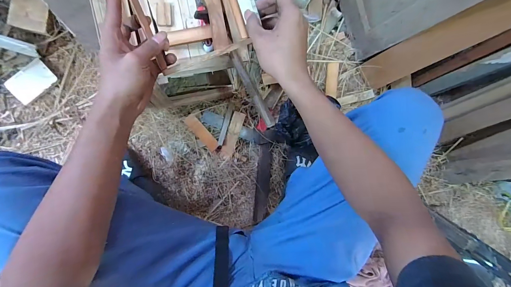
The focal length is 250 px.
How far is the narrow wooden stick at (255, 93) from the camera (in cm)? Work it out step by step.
Endpoints: (232, 51), (272, 126)
Actual size ≈ 16.9 cm
Size in pixels = √((272 - 232)² + (126 - 51)²) = 85 px
Depth = focal length · actual size / size in pixels = 250 · 16.9 / 85 = 49.7 cm
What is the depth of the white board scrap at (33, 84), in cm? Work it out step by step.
Endpoints: (12, 95), (47, 67)
Actual size ≈ 13.2 cm
Size in pixels = √((47 - 12)² + (95 - 67)²) = 45 px
Depth = focal length · actual size / size in pixels = 250 · 13.2 / 45 = 73.3 cm
